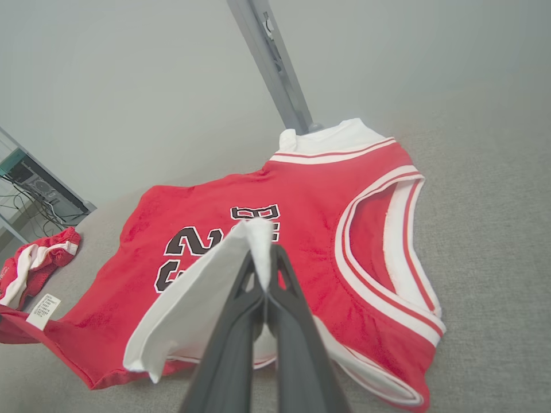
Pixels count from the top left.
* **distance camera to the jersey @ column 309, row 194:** 310 millimetres
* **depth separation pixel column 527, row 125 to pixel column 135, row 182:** 744 millimetres
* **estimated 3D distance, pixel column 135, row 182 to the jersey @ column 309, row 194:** 893 millimetres
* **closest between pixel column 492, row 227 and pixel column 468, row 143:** pixel column 492, row 227
